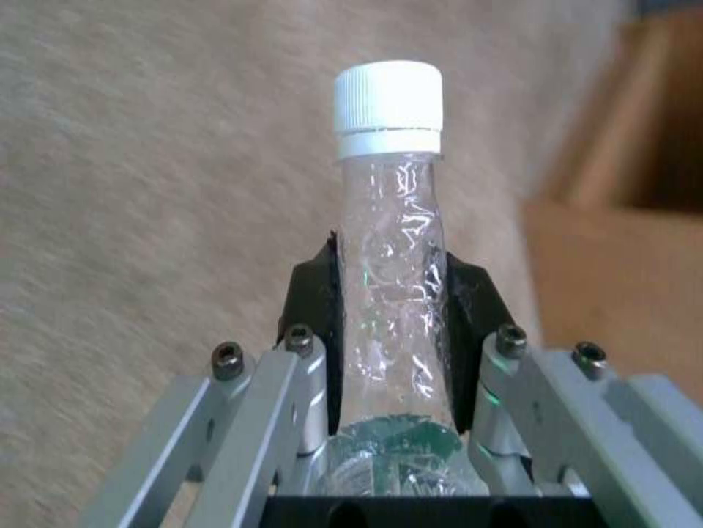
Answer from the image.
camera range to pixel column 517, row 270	15.8 inches.
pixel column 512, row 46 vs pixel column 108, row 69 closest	Pixel column 108, row 69.
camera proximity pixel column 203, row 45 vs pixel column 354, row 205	Pixel column 354, row 205.
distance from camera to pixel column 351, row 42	9.2 inches.
